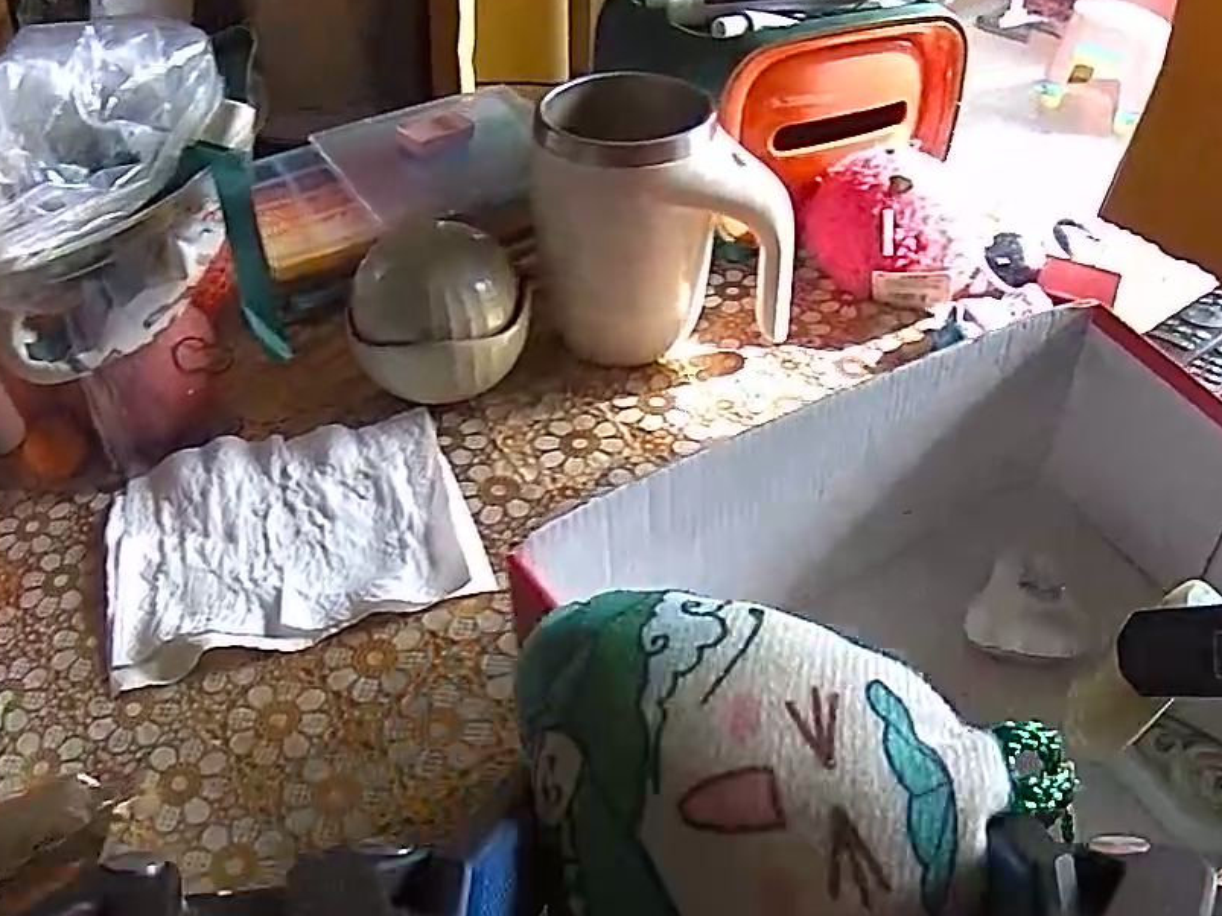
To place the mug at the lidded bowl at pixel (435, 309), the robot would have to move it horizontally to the left in the image.
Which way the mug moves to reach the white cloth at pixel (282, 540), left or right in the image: left.
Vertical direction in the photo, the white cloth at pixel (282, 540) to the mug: up.
